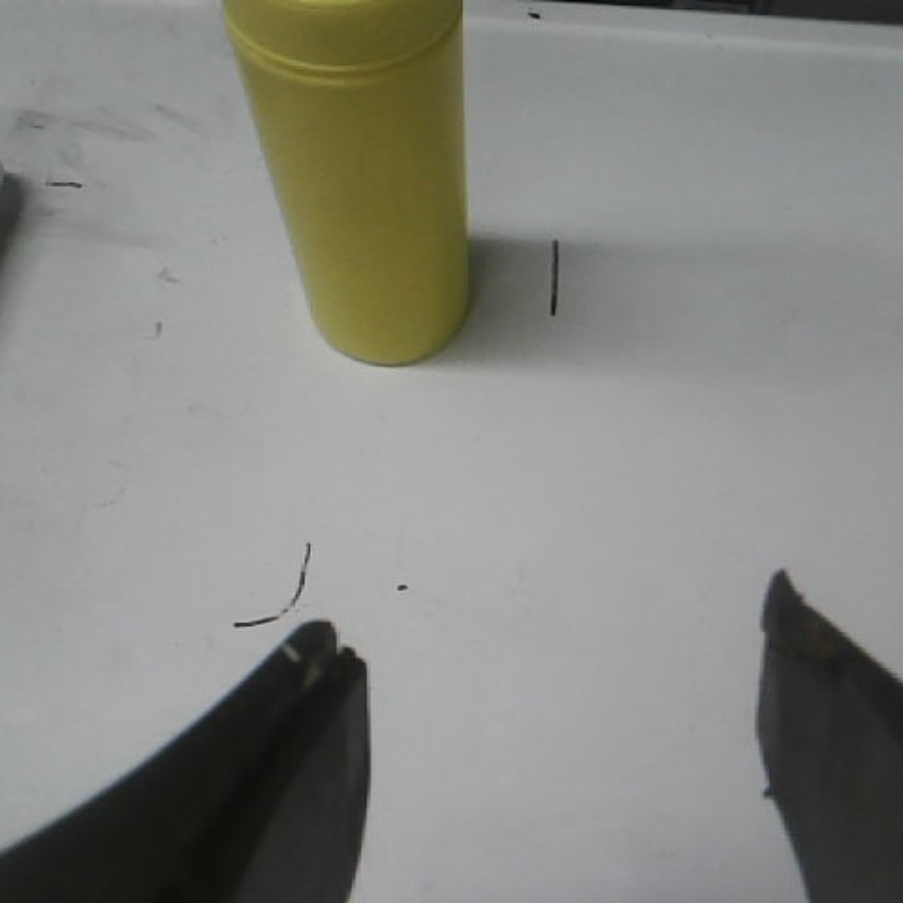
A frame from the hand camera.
Query: From the fingertips, how far forward (along the gripper axis) is the yellow bottle at pixel (350,79)?
Result: 6.0 inches
Query: In which lateral direction, left or right, does the yellow bottle at pixel (350,79) sit relative to the gripper?
Result: left
Query: To get the yellow bottle at pixel (350,79) straight ahead of the gripper, up or down in its camera view?
Result: up
